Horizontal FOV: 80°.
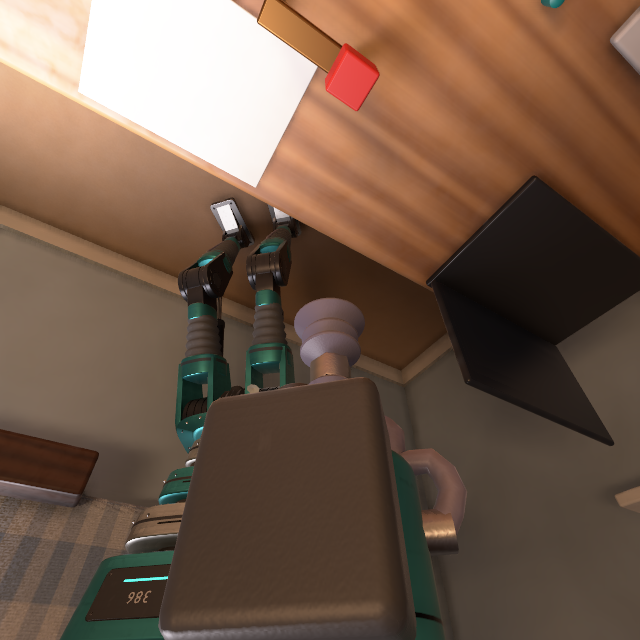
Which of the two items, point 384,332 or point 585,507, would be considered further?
point 384,332

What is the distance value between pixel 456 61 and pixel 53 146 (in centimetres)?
130.8

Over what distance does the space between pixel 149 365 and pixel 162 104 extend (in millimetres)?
1004

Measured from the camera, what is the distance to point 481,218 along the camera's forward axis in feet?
1.966

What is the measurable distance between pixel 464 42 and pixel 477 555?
1.465 m

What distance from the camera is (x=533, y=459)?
1.264 m

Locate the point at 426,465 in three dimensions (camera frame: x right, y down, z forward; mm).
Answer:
(25, 35, 91)

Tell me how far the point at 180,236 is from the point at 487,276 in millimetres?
1178

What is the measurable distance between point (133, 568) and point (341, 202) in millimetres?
612

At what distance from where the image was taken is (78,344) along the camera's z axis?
48.09 inches

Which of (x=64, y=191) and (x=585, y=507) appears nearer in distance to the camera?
(x=585, y=507)

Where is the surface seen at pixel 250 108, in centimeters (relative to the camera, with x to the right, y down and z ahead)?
(-8.8, -26.8, 48.6)

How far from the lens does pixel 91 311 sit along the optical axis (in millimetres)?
1319

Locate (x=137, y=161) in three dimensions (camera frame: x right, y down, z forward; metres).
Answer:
(-0.604, -0.525, 1.269)

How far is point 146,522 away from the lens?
0.624 m

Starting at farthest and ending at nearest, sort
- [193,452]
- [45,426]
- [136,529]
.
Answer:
[45,426], [193,452], [136,529]

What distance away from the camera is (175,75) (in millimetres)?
460

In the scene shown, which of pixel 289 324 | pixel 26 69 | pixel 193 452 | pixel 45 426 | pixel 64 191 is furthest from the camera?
pixel 289 324

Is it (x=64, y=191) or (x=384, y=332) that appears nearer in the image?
(x=64, y=191)

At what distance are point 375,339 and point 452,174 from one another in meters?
1.361

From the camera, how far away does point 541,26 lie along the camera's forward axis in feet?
1.419

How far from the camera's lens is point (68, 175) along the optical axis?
1.300 m

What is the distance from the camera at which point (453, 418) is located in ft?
5.342
